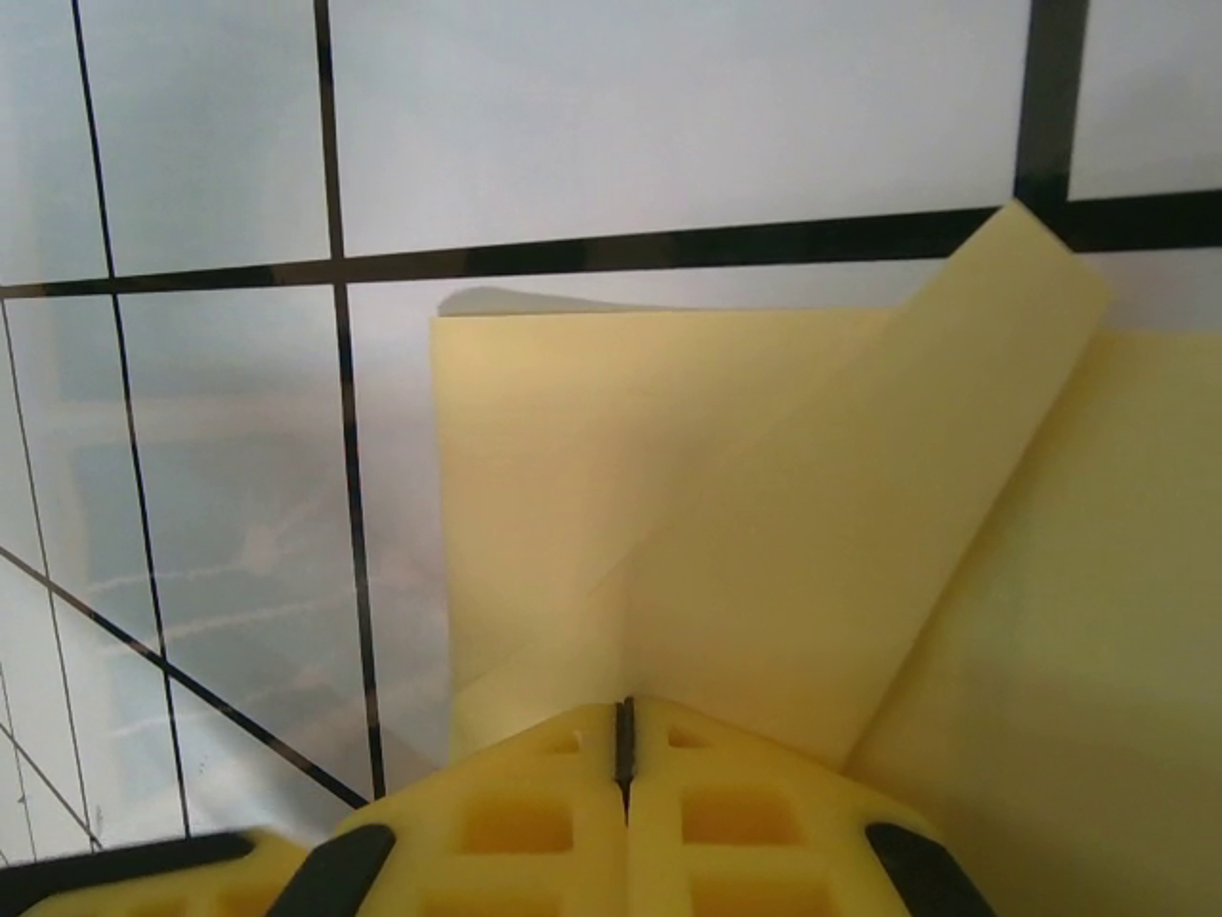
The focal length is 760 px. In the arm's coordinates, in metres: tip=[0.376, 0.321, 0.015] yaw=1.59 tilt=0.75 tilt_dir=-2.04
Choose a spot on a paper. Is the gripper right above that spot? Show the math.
Paper: at (766, 497)
Where the gripper would land: (642, 735)
Gap right in the picture: about 0.019 m
Gap up in the picture: about 0.033 m
Picture right, in the arm's axes = (cos(yaw), sin(yaw)) = (cos(1.59), sin(1.59)) = (-0.019, 1.000)
Picture up, in the arm's axes = (-sin(yaw), cos(yaw)) = (-1.000, -0.019)
Move = gap right * picture right + gap up * picture up = 0.019 * (-0.019, 1.000) + 0.033 * (-1.000, -0.019) = (-0.033, 0.018) m
Target = tip + move = (0.376, 0.321) + (-0.033, 0.018) = (0.343, 0.339) m
Length of the move = sqrt((-0.033)^2 + 0.018^2) = 0.038 m
Lined up (within 0.02 m)? 0.038 >= 0.02, so no
